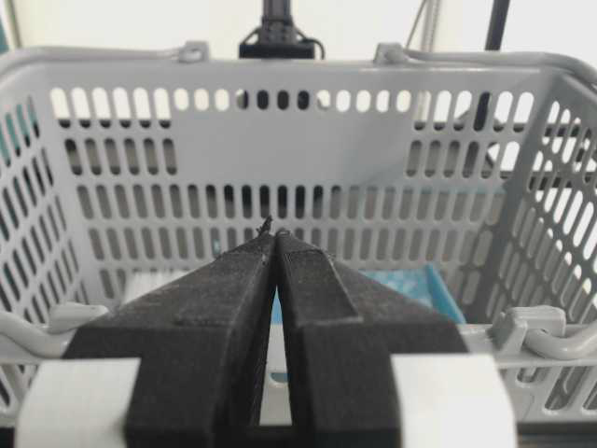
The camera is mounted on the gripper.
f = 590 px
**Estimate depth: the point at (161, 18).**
0.966 metres

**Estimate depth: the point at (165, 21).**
0.967 metres

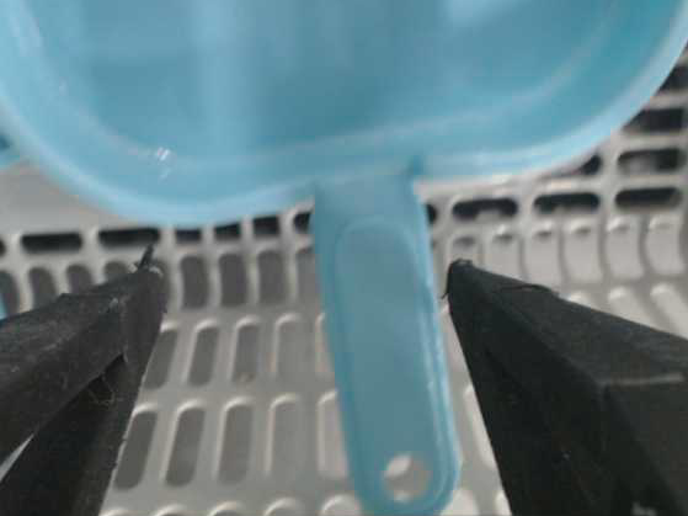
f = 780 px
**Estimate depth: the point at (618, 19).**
0.159 metres

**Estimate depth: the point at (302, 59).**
0.176 metres

